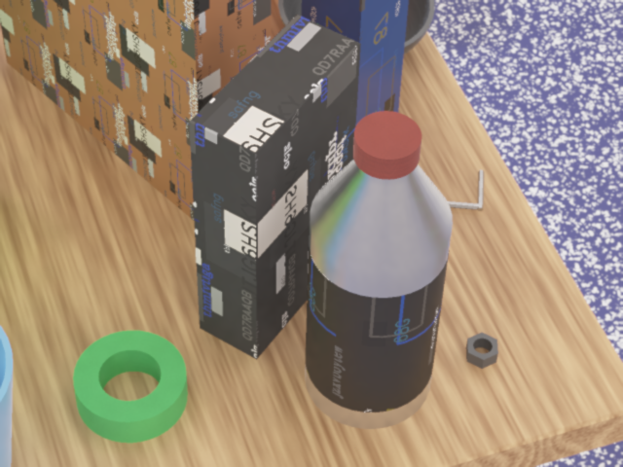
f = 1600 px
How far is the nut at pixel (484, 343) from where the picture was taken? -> 858 millimeters
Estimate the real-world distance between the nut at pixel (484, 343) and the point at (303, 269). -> 105 millimeters
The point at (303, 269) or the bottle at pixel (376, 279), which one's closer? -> the bottle at pixel (376, 279)
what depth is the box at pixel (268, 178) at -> 756 millimeters
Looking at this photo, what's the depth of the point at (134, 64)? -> 865 millimeters
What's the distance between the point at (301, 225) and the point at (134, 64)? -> 133 millimeters
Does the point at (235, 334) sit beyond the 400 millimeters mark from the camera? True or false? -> true
